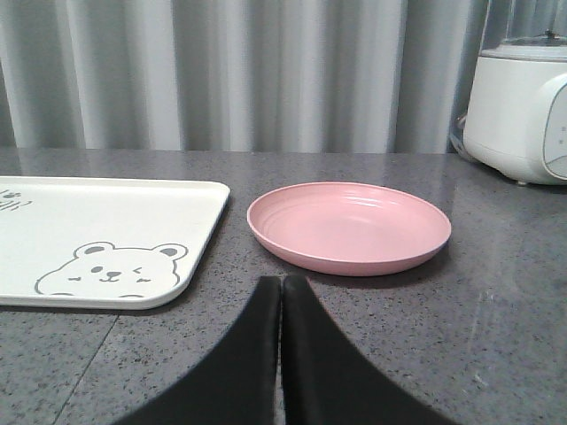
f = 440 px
- Left or right: which way must the jaws travel to line up with the plate at x=333, y=227?
- right
- Along the approach vector, what's the offset from the TCP to the plate at x=333, y=227?
- approximately 31.0 cm
